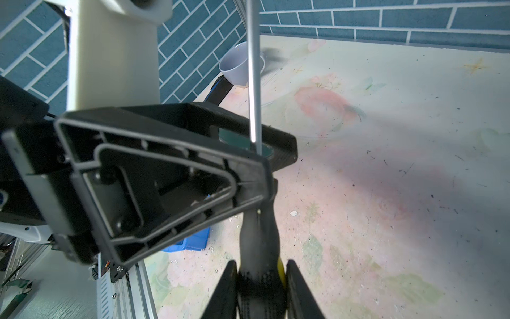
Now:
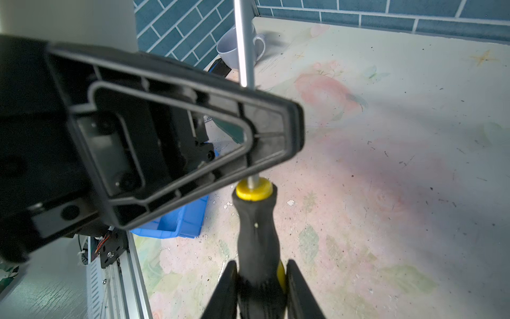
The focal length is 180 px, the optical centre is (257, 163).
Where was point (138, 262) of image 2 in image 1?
[147, 276]
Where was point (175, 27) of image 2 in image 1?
[180, 49]
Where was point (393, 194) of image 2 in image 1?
[394, 203]
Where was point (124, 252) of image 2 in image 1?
[133, 266]
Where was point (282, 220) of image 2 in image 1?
[286, 231]
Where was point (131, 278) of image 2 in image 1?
[140, 292]
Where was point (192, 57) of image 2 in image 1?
[196, 75]
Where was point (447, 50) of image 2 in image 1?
[440, 59]
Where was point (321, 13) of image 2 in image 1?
[317, 29]
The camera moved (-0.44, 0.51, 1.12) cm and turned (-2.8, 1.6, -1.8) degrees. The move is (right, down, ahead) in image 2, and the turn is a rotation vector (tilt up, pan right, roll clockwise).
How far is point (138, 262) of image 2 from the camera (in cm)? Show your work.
In image 1: (147, 276)
Lens distortion: small, but non-square pixels can throw off triangulation
Estimated depth ≈ 38.1 cm
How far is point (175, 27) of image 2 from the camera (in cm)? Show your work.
In image 1: (180, 49)
Lens distortion: small, but non-square pixels can throw off triangulation
Estimated depth ≈ 58.7 cm
